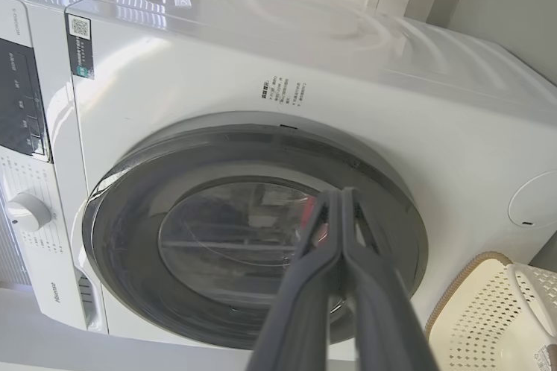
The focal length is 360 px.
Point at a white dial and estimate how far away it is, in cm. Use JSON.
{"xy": [28, 211], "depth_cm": 45.8}
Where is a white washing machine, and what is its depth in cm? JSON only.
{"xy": [375, 89], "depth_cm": 37.7}
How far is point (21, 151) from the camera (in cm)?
42.6
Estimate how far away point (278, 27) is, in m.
0.417
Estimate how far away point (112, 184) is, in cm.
39.0
